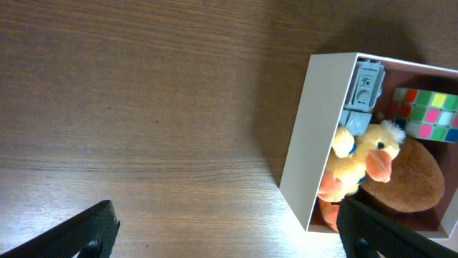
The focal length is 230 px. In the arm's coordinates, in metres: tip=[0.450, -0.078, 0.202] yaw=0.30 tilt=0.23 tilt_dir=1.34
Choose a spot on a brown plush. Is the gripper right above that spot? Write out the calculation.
Brown plush: pixel (411, 193)
Going straight down, the gripper lands at: (209, 114)
Error right in the picture ~ 0.224 m
Error up in the picture ~ -0.077 m
Picture right, in the arm's axes = (cos(yaw), sin(yaw)) = (cos(0.30), sin(0.30)) = (0.955, 0.296)
Picture up, in the arm's axes = (-sin(yaw), cos(yaw)) = (-0.296, 0.955)
Move = error right * picture right + error up * picture up = 0.224 * (0.955, 0.296) + (-0.077) * (-0.296, 0.955) = (0.237, -0.007) m
Target = tip + move = (0.450, -0.078) + (0.237, -0.007) = (0.687, -0.085) m
Length of the move = sqrt(0.237**2 + (-0.007)**2) = 0.237 m
Lined up (within 0.02 m)? 0.237 >= 0.02, so no
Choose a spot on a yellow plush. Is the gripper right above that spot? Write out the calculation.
Yellow plush: pixel (363, 154)
Going straight down, the gripper lands at: (209, 114)
Error right in the picture ~ 0.167 m
Error up in the picture ~ -0.032 m
Picture right, in the arm's axes = (cos(yaw), sin(yaw)) = (cos(0.30), sin(0.30)) = (0.955, 0.296)
Picture up, in the arm's axes = (-sin(yaw), cos(yaw)) = (-0.296, 0.955)
Move = error right * picture right + error up * picture up = 0.167 * (0.955, 0.296) + (-0.032) * (-0.296, 0.955) = (0.169, 0.019) m
Target = tip + move = (0.450, -0.078) + (0.169, 0.019) = (0.619, -0.059) m
Length of the move = sqrt(0.169**2 + 0.019**2) = 0.170 m
Lined up (within 0.02 m)? 0.170 >= 0.02, so no
